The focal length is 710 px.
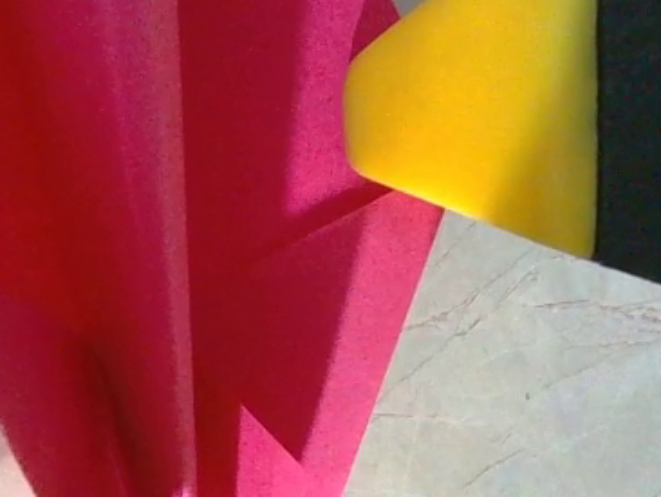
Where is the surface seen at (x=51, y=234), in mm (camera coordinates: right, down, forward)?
(-42, -2, 104)

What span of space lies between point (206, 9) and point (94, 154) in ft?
0.09

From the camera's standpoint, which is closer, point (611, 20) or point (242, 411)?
point (611, 20)

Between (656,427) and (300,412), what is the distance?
120mm

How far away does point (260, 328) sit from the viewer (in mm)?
118

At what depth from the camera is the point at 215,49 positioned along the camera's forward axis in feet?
0.36

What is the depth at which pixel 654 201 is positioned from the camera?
69mm

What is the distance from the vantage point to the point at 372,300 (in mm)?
128

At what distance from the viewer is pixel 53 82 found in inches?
3.95

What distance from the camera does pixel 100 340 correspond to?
0.348 feet

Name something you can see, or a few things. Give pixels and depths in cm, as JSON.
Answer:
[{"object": "plane", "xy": [129, 176], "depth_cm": 10.3}]

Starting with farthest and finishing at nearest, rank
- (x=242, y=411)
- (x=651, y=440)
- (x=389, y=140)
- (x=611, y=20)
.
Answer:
1. (x=651, y=440)
2. (x=242, y=411)
3. (x=389, y=140)
4. (x=611, y=20)

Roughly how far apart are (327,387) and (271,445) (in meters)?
0.01

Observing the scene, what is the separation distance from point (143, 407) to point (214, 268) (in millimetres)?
24

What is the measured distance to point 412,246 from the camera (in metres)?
0.13

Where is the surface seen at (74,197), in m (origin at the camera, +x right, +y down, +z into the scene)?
(-0.038, -0.008, 0.103)

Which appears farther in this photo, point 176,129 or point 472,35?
point 176,129

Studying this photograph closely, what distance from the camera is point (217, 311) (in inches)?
4.48
